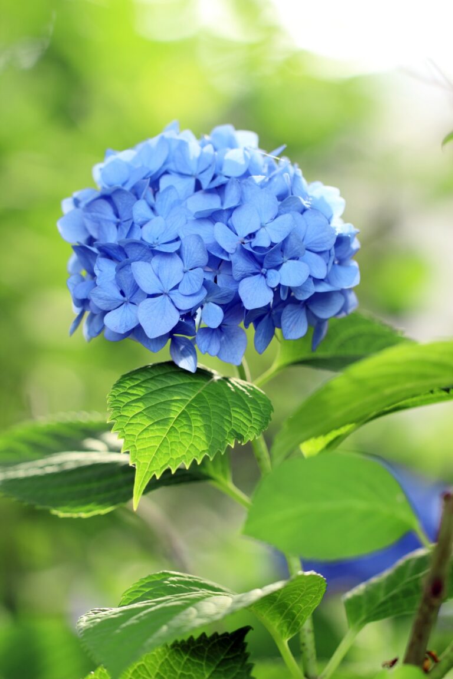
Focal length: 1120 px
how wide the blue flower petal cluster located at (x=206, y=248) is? 16.4 centimeters
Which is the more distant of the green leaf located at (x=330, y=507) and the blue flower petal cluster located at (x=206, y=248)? the blue flower petal cluster
